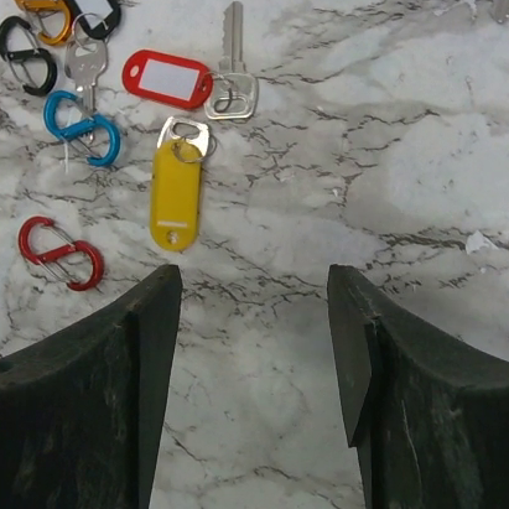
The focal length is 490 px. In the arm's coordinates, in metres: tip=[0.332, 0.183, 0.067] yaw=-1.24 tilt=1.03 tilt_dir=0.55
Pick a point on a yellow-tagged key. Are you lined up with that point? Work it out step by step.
Yellow-tagged key: pixel (178, 159)
Where the gripper would land if lowered straight down: (300, 272)
Error right in the image ≈ -0.051 m
Error up in the image ≈ 0.049 m
Image right, in the arm's axes = (cos(yaw), sin(yaw)) = (cos(-1.24), sin(-1.24)) = (0.325, -0.946)
Image up, in the arm's axes = (-sin(yaw), cos(yaw)) = (0.946, 0.325)
Move = error right × image right + error up × image up = -0.051 × (0.325, -0.946) + 0.049 × (0.946, 0.325) = (0.030, 0.064) m
New position = tip + move = (0.332, 0.183) + (0.030, 0.064) = (0.362, 0.247) m
Length of the move = √(0.030² + 0.064²) = 0.071 m
Lined up (within 0.02 m)? 0.071 ≥ 0.02, so no
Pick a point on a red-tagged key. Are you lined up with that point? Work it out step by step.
Red-tagged key: pixel (165, 78)
Where the gripper would land if lowered straight down: (300, 272)
Error right in the image ≈ -0.061 m
Error up in the image ≈ 0.088 m
Image right, in the arm's axes = (cos(yaw), sin(yaw)) = (cos(-1.24), sin(-1.24)) = (0.325, -0.946)
Image up, in the arm's axes = (-sin(yaw), cos(yaw)) = (0.946, 0.325)
Move = error right × image right + error up × image up = -0.061 × (0.325, -0.946) + 0.088 × (0.946, 0.325) = (0.063, 0.086) m
New position = tip + move = (0.332, 0.183) + (0.063, 0.086) = (0.395, 0.269) m
Length of the move = √(0.063² + 0.086²) = 0.107 m
Lined up (within 0.02 m)? 0.107 ≥ 0.02, so no
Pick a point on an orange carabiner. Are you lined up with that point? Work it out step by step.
Orange carabiner: pixel (32, 4)
Where the gripper would land if lowered straight down: (300, 272)
Error right in the image ≈ -0.136 m
Error up in the image ≈ 0.137 m
Image right, in the arm's axes = (cos(yaw), sin(yaw)) = (cos(-1.24), sin(-1.24)) = (0.325, -0.946)
Image up, in the arm's axes = (-sin(yaw), cos(yaw)) = (0.946, 0.325)
Move = error right × image right + error up × image up = -0.136 × (0.325, -0.946) + 0.137 × (0.946, 0.325) = (0.085, 0.173) m
New position = tip + move = (0.332, 0.183) + (0.085, 0.173) = (0.417, 0.356) m
Length of the move = √(0.085² + 0.173²) = 0.193 m
Lined up (within 0.02 m)? 0.193 ≥ 0.02, so no
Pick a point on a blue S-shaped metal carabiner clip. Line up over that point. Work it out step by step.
Blue S-shaped metal carabiner clip: pixel (66, 134)
Where the gripper would land if lowered straight down: (300, 272)
Error right in the image ≈ -0.115 m
Error up in the image ≈ 0.067 m
Image right, in the arm's axes = (cos(yaw), sin(yaw)) = (cos(-1.24), sin(-1.24)) = (0.325, -0.946)
Image up, in the arm's axes = (-sin(yaw), cos(yaw)) = (0.946, 0.325)
Move = error right × image right + error up × image up = -0.115 × (0.325, -0.946) + 0.067 × (0.946, 0.325) = (0.026, 0.131) m
New position = tip + move = (0.332, 0.183) + (0.026, 0.131) = (0.358, 0.314) m
Length of the move = √(0.026² + 0.131²) = 0.134 m
Lined up before moving (within 0.02 m)? 0.134 ≥ 0.02, so no
